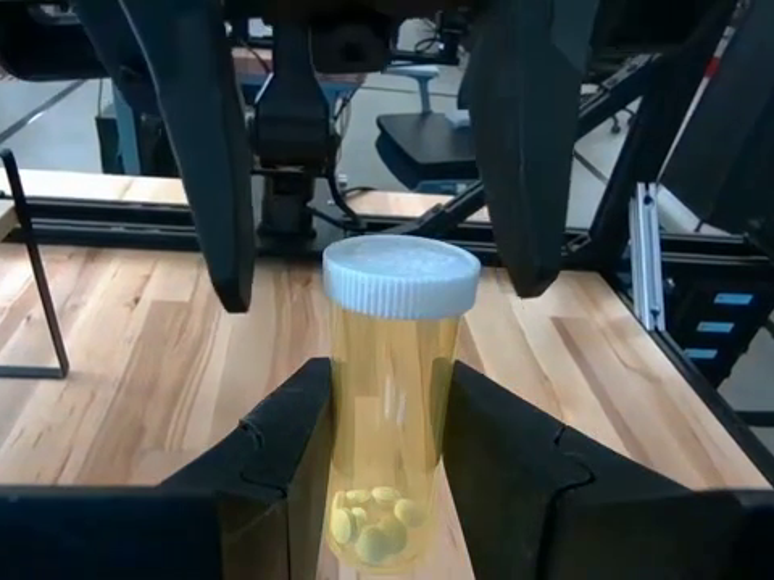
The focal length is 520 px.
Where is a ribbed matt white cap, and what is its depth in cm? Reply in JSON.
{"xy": [397, 276], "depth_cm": 8.1}
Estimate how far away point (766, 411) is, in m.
1.635
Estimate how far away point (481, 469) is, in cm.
8.0
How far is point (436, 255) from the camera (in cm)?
9.3
